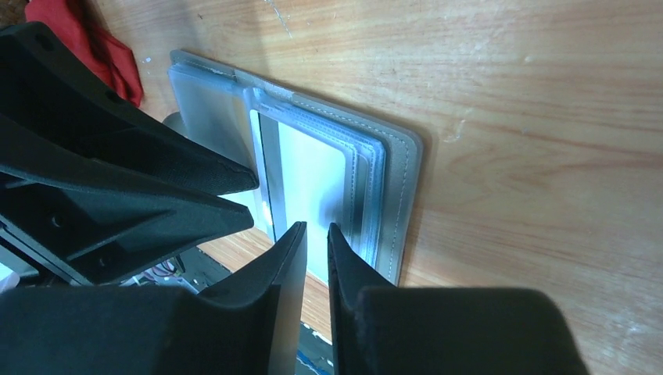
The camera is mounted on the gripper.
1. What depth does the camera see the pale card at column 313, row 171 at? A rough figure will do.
~0.15 meters
